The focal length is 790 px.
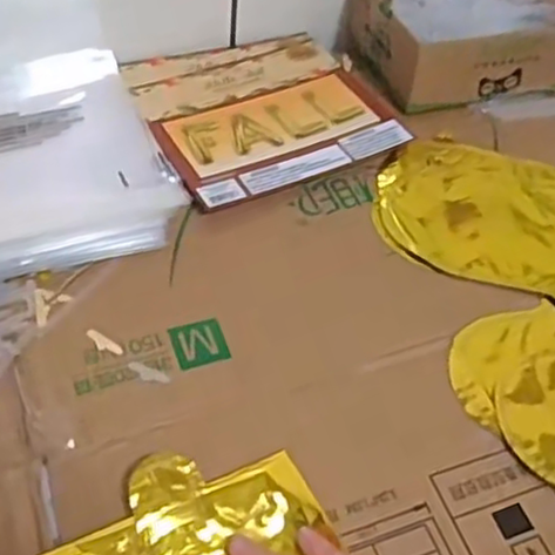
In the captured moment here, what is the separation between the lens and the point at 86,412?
474 mm

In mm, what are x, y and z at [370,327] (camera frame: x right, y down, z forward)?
(60, 32, 529)

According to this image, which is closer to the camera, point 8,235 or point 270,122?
point 8,235

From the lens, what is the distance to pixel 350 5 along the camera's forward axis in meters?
0.723

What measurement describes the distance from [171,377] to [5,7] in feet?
1.045

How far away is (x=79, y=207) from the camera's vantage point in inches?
21.91

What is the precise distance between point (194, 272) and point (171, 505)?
0.166 metres

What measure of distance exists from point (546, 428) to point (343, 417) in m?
0.120

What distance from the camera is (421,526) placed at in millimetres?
453

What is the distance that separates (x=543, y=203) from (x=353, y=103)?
17.3cm

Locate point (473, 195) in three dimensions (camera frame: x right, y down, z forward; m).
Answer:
(0.153, -0.065, 0.622)

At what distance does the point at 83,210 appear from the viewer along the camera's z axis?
0.555 m

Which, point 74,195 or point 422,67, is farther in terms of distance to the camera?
point 422,67

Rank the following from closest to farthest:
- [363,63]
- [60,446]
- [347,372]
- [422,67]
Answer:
1. [60,446]
2. [347,372]
3. [422,67]
4. [363,63]

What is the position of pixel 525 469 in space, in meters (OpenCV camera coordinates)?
(0.142, 0.109, 0.475)

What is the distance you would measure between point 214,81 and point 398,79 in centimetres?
16.0

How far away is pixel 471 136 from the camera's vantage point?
67.4 centimetres

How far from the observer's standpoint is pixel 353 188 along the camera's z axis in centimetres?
61.6

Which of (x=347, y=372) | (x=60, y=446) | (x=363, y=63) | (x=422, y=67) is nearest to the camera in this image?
(x=60, y=446)

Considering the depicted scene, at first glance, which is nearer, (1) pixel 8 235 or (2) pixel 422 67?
(1) pixel 8 235

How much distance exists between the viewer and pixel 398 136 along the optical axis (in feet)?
2.116

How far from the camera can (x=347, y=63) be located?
0.738 metres

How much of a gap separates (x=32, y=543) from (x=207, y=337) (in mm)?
158
